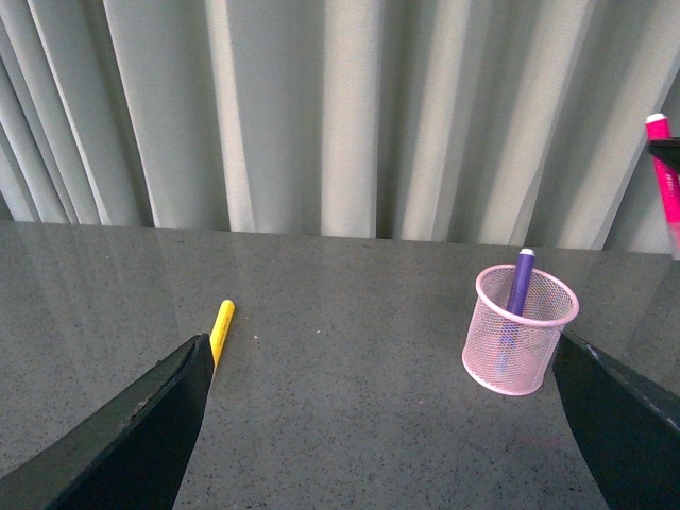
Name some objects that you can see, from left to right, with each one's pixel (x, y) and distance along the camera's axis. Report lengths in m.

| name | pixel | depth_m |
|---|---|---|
| yellow marker | [218, 335] | 0.448 |
| pink mesh cup | [506, 353] | 0.383 |
| purple marker | [526, 257] | 0.403 |

